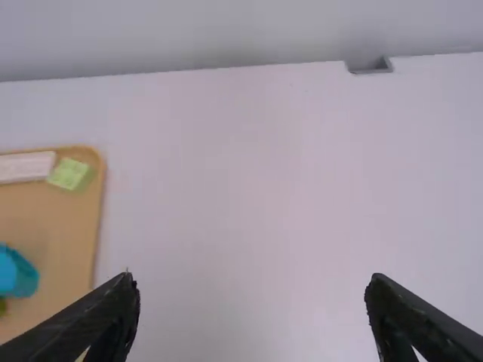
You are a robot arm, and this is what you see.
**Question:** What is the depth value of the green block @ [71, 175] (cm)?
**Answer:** Roughly 30.3 cm.

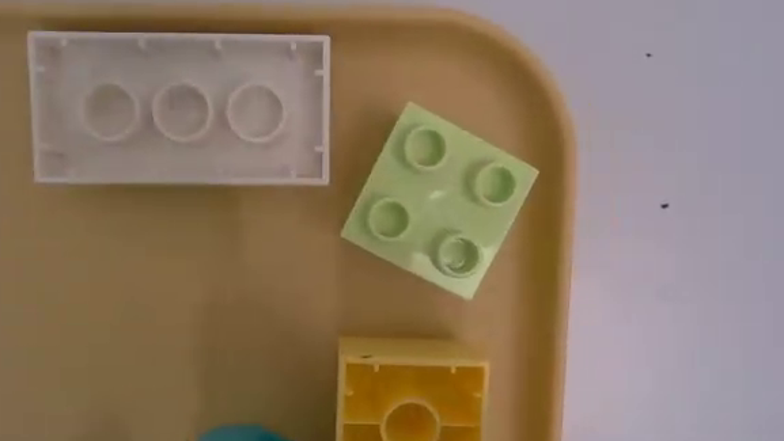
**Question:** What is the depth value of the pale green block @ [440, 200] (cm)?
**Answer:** Roughly 11.4 cm.

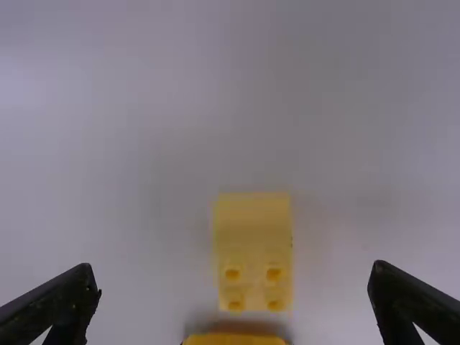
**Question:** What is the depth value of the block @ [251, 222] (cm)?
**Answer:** Roughly 11.2 cm.

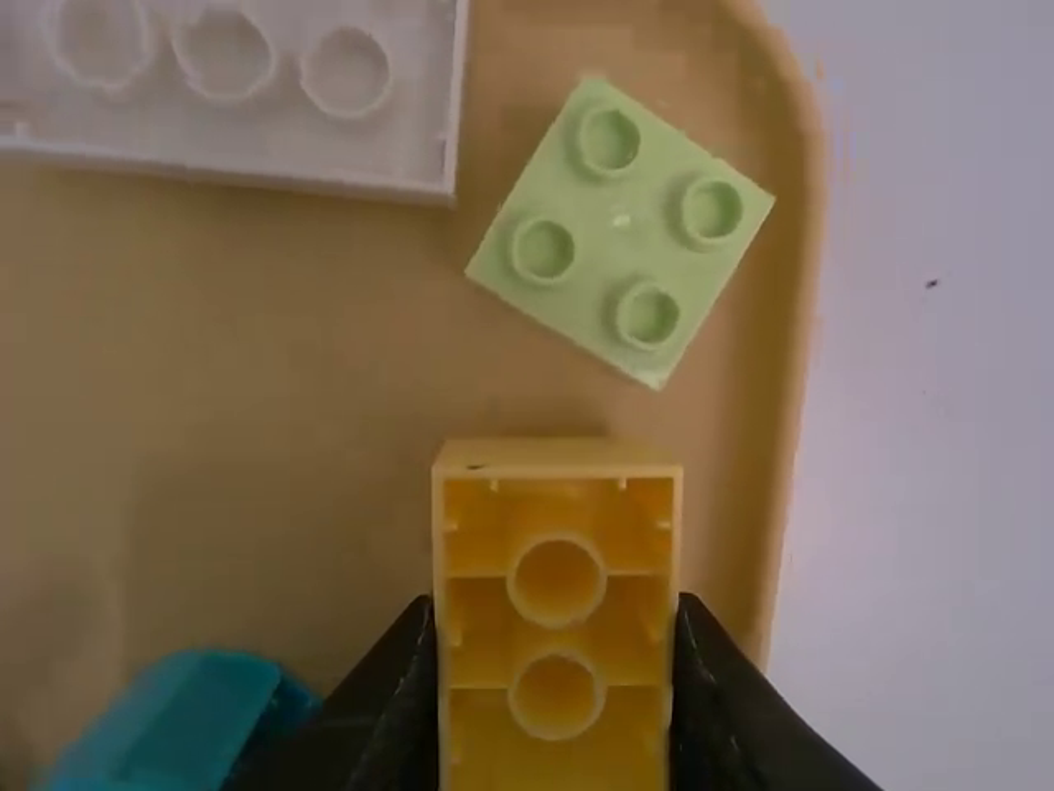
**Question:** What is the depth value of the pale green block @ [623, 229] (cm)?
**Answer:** Roughly 8.8 cm.

